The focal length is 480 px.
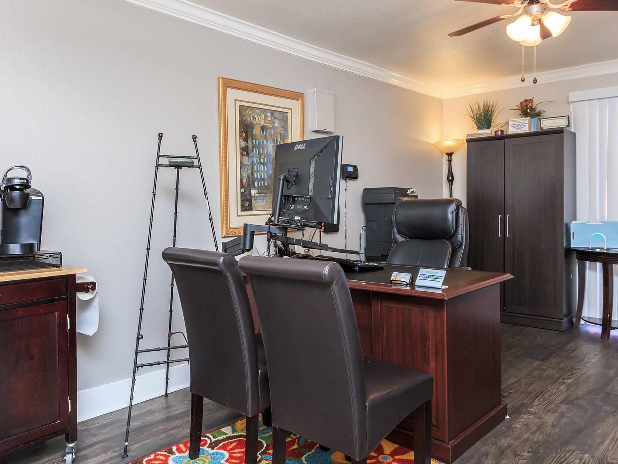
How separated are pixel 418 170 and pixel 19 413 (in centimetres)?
440

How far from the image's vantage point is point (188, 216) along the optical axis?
132 inches

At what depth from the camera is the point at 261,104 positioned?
3.77 m

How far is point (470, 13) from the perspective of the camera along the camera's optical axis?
11.1 feet

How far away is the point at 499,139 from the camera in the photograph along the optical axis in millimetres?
4904

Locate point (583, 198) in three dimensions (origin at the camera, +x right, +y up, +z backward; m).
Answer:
(2.87, 0.35, -4.81)

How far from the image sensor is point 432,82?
543 cm

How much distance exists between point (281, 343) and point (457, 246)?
1.69 meters

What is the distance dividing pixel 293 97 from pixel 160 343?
7.22 ft

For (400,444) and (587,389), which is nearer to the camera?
(400,444)

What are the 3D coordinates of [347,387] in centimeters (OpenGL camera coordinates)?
(13, -52, -161)

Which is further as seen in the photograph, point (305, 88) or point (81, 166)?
point (305, 88)

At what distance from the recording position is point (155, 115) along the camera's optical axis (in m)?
3.17

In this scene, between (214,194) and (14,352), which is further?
(214,194)

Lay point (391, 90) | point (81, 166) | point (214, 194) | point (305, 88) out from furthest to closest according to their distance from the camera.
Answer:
1. point (391, 90)
2. point (305, 88)
3. point (214, 194)
4. point (81, 166)

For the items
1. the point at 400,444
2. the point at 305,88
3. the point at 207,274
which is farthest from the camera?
the point at 305,88

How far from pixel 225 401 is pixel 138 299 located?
131cm

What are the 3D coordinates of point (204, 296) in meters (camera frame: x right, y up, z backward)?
(-0.44, -0.27, -2.05)

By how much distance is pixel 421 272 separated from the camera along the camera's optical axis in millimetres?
2207

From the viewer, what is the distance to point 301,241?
250cm

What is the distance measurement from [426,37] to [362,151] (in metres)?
1.24

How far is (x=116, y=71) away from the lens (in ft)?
9.78

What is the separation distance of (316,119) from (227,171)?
104 cm
